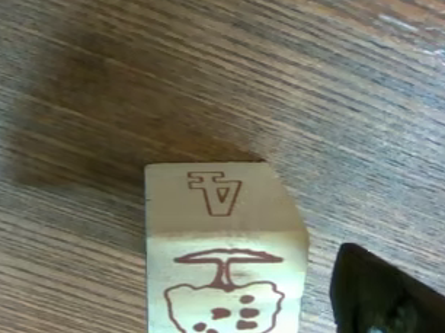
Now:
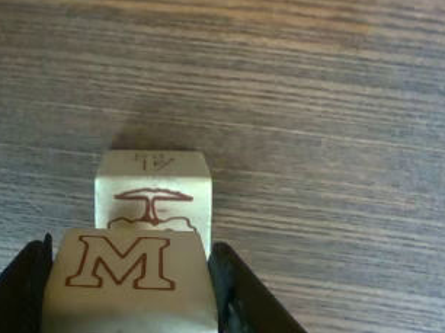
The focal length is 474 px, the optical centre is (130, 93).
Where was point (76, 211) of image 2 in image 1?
[38, 178]
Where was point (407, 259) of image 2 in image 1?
hidden
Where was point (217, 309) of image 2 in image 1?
on the gripper
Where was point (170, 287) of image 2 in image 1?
moved
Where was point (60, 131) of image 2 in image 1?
[38, 72]
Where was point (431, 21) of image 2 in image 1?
out of view
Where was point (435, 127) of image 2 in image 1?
out of view
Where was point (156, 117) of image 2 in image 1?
[174, 86]
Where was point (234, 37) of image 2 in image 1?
[314, 7]
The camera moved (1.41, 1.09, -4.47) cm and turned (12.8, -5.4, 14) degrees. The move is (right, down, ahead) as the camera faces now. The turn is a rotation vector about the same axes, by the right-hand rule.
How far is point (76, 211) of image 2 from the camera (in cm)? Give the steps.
Same point in image 1: (38, 178)
Lens distortion: small
With the camera's turn undone = (38, 178) rotated by (-12.8, 5.4, -14) degrees = (116, 307)
Shift in y = 307 - 211 = 96 px
Pixels from centre = 307 - 93 = 214 px
Depth = (focal length * move down - pixels from centre * move ahead) / shift = (474 * 1.09 - 214 * (-4.47)) / 96 = (516.66 - (-956.58)) / 96 = 1473.24 / 96 = 15.3 cm
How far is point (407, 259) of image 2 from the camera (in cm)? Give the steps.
Same point in image 1: hidden, so can't triangulate
Depth by eye ≈ 15.0 cm
